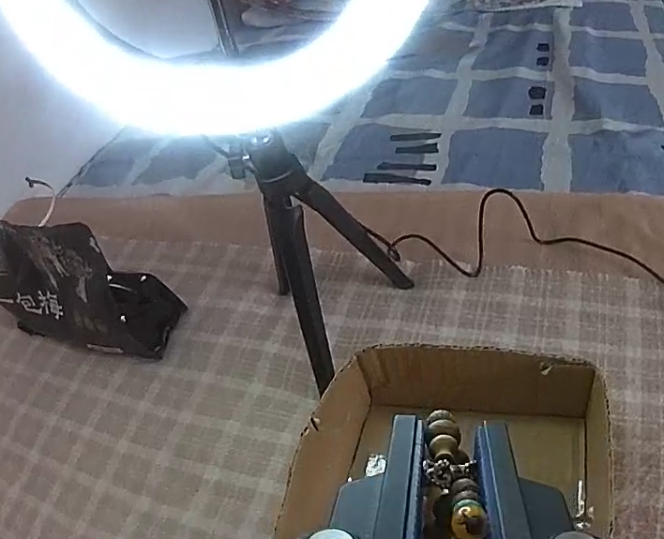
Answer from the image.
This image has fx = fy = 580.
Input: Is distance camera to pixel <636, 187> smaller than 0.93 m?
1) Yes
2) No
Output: 1) Yes
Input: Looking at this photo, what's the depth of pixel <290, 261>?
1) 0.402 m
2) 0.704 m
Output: 1) 0.402 m
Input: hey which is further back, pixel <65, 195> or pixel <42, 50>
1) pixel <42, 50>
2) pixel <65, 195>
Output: 2) pixel <65, 195>
